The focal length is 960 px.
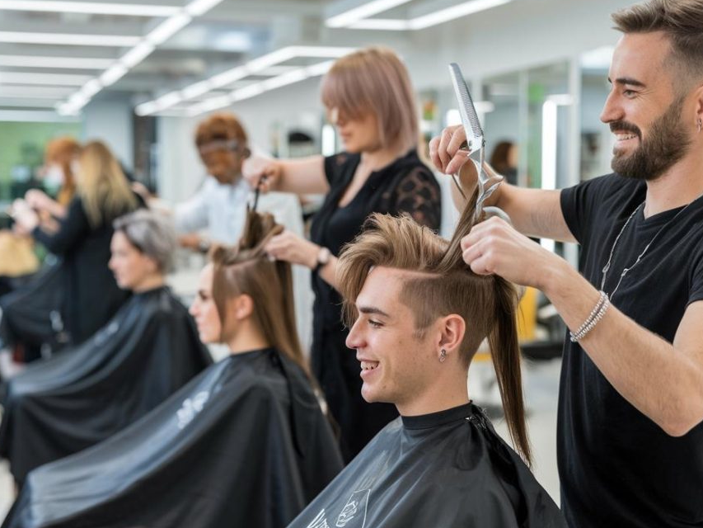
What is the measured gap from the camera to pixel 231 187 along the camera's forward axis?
12.8 ft

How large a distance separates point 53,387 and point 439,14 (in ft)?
9.74

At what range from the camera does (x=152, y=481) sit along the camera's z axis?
7.21 ft

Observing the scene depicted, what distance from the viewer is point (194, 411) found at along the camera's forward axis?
2383mm

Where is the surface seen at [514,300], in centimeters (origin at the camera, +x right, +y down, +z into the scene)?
(25, 6, 147)

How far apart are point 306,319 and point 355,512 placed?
1.95 m

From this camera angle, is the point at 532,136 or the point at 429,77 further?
the point at 429,77

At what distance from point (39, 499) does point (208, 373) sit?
527 millimetres

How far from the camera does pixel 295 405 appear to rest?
90.0 inches

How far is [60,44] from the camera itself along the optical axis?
689 centimetres

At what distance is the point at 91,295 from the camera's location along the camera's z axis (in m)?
4.16

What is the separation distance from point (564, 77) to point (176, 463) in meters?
4.17

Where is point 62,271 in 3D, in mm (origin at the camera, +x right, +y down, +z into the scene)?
(-1291, 35, 4332)

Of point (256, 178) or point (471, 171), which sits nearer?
point (471, 171)

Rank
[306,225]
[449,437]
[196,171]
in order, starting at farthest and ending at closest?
[196,171] > [306,225] > [449,437]

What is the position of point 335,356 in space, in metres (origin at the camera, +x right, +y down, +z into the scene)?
(-0.04, 0.23, 2.39)

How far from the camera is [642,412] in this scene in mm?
1182

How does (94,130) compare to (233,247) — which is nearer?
(233,247)

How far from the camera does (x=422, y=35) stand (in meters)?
7.67

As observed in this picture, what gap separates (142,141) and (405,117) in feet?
41.5

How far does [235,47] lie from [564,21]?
327cm

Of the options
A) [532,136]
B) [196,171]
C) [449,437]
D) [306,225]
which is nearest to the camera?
[449,437]

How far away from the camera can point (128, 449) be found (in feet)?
7.99
